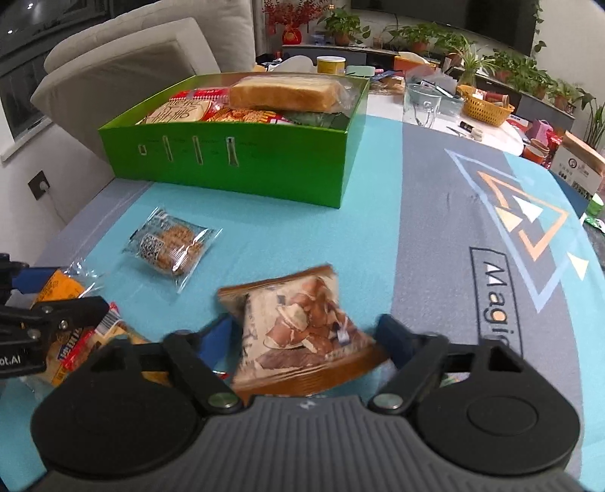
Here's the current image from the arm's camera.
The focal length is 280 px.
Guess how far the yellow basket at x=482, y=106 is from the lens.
Somewhere near 63.4 cm.

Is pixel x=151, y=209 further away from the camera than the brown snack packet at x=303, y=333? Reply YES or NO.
YES

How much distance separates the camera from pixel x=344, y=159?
Approximately 19.3 cm.

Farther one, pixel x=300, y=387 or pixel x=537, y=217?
The more distant is pixel x=537, y=217.

